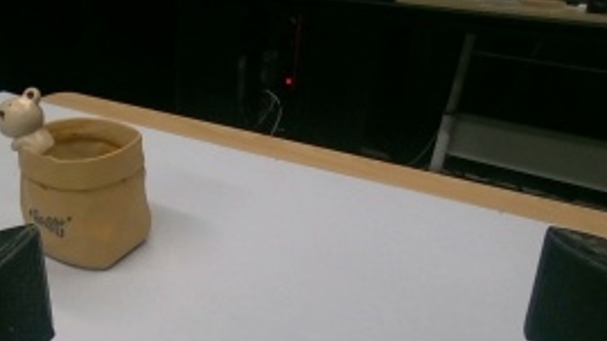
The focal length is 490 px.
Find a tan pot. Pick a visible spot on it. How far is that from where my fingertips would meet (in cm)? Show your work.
Where the fingertips would meet: at (285, 258), depth ≈ 11.2 cm
Tan pot: at (84, 179), depth ≈ 27.9 cm
Forward = object depth - fingertip depth = 27.9 - 11.2 = 16.7 cm
Right of the fingertips ≈ -10.1 cm
Down from the fingertips ≈ -3.5 cm
Distance = √(forward² + right² + down²) = √(16.7² + (-10.1)² + (-3.5)²) = 19.8 cm
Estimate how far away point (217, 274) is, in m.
0.32
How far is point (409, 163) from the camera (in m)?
1.84
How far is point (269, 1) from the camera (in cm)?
111.6
